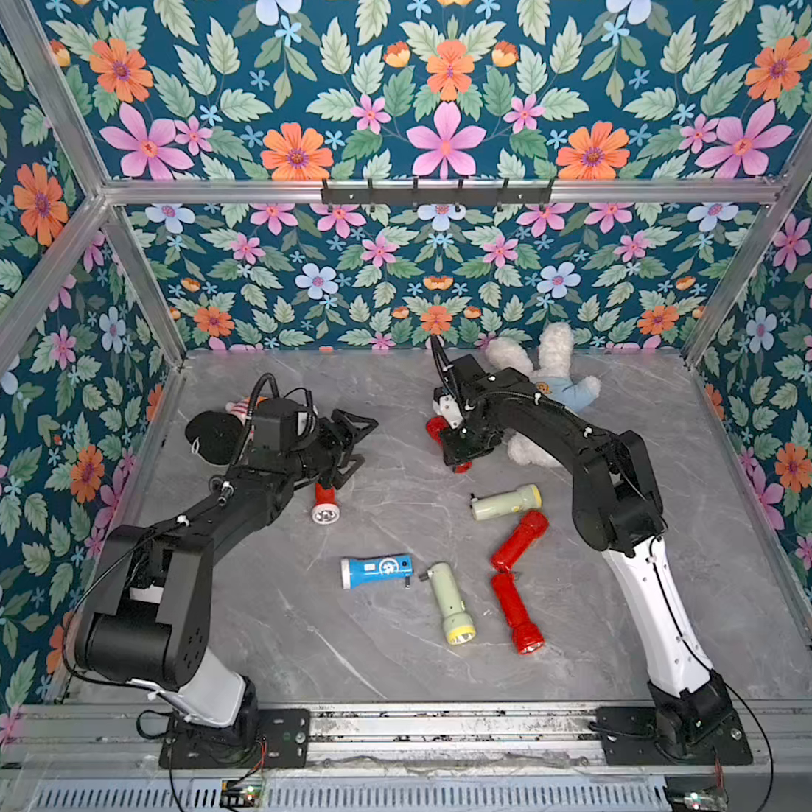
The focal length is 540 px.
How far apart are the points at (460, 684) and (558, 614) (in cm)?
19.2
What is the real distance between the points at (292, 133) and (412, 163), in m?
0.204
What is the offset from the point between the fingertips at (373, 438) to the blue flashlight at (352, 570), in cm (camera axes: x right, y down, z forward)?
-3.0, 20.9, -4.0
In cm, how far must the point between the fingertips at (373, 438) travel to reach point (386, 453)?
16.0
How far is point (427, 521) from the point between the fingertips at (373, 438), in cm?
19.2
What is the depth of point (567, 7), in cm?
74.5
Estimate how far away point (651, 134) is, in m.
0.887
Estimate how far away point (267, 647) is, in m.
0.833
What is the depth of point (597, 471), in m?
0.629
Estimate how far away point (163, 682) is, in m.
0.454
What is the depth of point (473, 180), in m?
0.951
